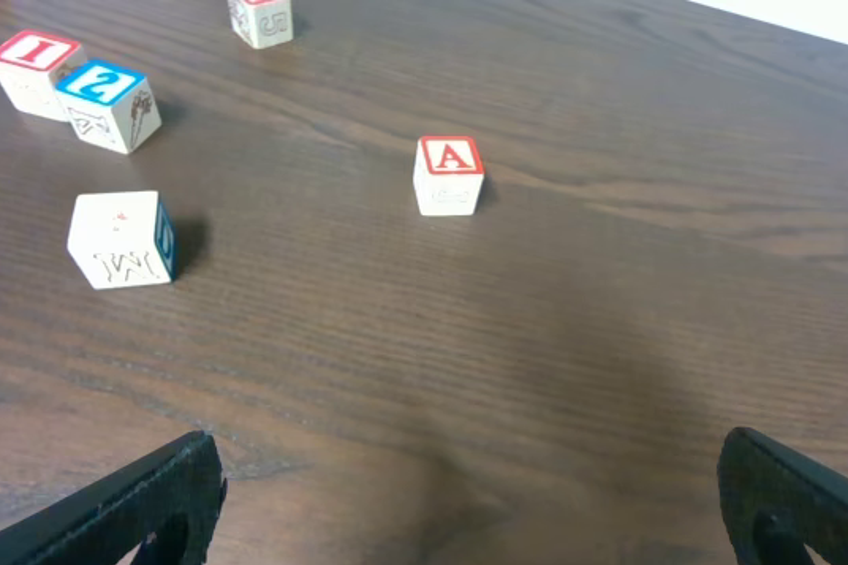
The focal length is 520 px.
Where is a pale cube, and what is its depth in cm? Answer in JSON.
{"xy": [271, 32], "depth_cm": 33.6}
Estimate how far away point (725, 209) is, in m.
0.329
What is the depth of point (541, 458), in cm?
21.1
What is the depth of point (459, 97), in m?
0.347
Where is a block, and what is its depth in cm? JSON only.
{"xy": [121, 244], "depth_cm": 20.2}
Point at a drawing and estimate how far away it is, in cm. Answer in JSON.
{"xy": [141, 102], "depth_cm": 26.0}
